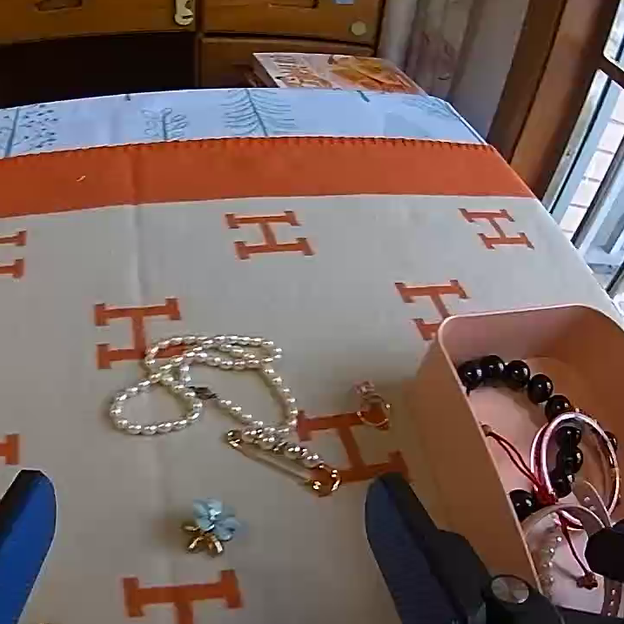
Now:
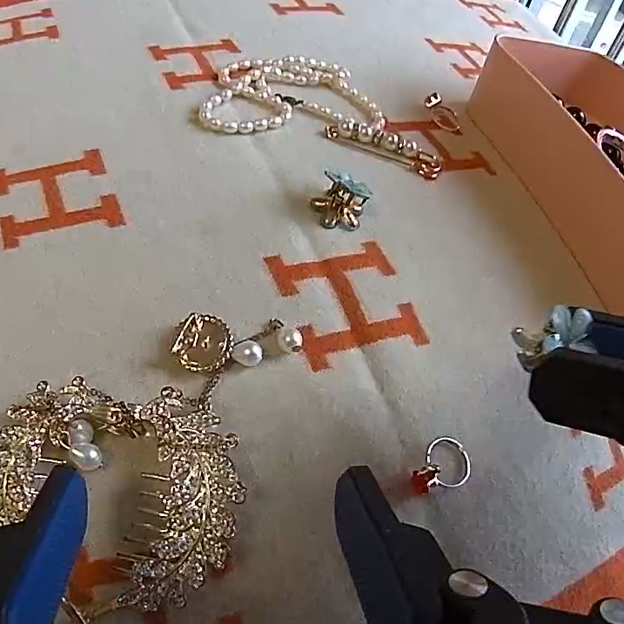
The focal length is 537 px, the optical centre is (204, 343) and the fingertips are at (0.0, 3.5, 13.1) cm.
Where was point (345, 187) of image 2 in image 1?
[210, 520]
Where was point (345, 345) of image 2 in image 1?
out of view
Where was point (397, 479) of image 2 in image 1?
out of view
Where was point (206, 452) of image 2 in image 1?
out of view
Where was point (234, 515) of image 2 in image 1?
out of view
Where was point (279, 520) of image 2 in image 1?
out of view
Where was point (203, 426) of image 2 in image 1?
out of view
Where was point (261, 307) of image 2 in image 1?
[107, 623]
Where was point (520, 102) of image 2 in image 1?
[442, 408]
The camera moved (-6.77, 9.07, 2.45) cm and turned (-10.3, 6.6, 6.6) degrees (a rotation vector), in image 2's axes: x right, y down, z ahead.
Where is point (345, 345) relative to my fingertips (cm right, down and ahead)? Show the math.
Same point in image 1: out of view, so can't triangulate
Depth ~ 16.9 cm
Right of the camera ~ 4.6 cm
Down from the camera ~ 0.0 cm
Offset = (right, down, depth) - fingertips = (4.6, 0.0, 16.9) - (0.0, 3.5, 13.1) = (4.6, -3.5, 3.8) cm
Between the fingers? no
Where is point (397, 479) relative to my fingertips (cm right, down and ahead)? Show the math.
Same point in image 1: out of view, so can't triangulate
Depth ~ 14.8 cm
Right of the camera ~ 5.7 cm
Down from the camera ~ 4.0 cm
Offset = (right, down, depth) - fingertips = (5.7, 4.0, 14.8) - (0.0, 3.5, 13.1) = (5.7, 0.5, 1.7) cm
Between the fingers? no
